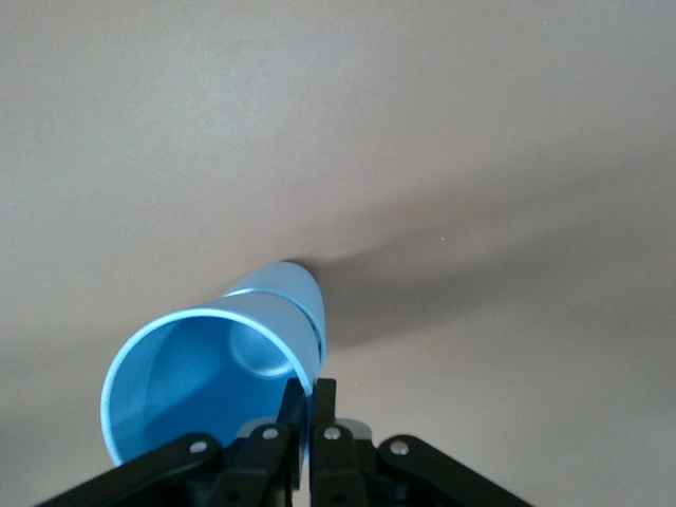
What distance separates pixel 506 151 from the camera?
31.4 centimetres

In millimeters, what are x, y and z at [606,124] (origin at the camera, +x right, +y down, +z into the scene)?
(201, -99, 306)

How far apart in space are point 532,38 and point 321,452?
0.314 m

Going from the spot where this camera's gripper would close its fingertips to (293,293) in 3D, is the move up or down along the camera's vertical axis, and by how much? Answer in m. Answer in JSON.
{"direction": "up", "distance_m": 0.037}

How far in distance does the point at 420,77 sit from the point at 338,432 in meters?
0.267

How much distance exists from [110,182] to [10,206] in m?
0.090

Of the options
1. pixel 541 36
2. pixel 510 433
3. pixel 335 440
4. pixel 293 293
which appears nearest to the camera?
pixel 335 440

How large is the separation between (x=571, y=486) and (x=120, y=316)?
1.488 ft

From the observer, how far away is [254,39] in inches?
11.78

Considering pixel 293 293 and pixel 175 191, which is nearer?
pixel 293 293

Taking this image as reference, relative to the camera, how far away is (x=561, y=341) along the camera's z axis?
1.165 ft

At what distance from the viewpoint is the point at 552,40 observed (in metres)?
0.293

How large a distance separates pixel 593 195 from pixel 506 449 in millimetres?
244

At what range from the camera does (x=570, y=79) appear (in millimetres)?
299

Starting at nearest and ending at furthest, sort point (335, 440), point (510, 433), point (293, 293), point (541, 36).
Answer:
point (335, 440) → point (293, 293) → point (541, 36) → point (510, 433)

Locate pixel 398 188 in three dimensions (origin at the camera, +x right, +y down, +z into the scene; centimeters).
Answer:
(4.6, -5.3, 32.4)

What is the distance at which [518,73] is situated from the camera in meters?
0.299

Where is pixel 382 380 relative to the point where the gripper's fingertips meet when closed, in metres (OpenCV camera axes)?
(0.049, 0.054, 0.205)

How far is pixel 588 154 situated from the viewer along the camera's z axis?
0.313m

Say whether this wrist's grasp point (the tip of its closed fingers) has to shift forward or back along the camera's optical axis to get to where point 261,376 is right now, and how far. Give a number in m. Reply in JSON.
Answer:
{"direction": "forward", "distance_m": 0.076}

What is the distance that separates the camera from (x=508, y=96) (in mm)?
304

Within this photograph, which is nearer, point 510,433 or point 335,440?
point 335,440

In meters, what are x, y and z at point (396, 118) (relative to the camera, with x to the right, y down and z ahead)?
(0.043, -0.104, 0.311)

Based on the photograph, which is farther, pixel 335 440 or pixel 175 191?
pixel 175 191

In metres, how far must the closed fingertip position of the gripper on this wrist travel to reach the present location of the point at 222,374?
0.080

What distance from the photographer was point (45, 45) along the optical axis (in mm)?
304

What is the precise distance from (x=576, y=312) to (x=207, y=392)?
0.999ft
